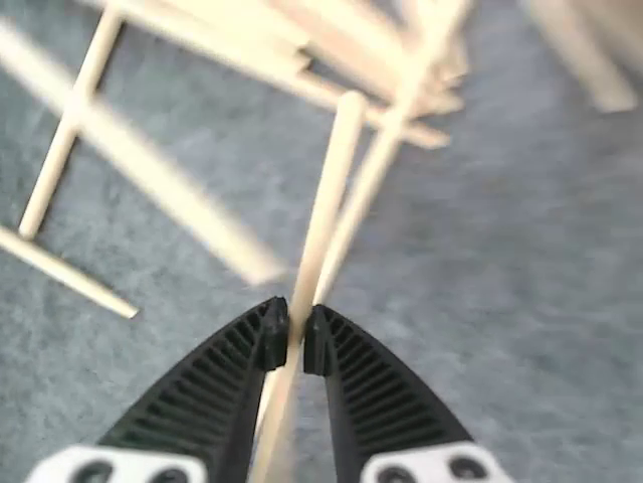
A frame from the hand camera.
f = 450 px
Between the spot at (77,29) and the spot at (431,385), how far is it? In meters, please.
About 0.182 m
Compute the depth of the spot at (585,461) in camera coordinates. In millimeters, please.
About 202 mm
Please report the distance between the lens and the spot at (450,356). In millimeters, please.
About 185 mm
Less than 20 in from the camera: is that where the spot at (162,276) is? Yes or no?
Yes
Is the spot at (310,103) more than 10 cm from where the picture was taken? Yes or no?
Yes
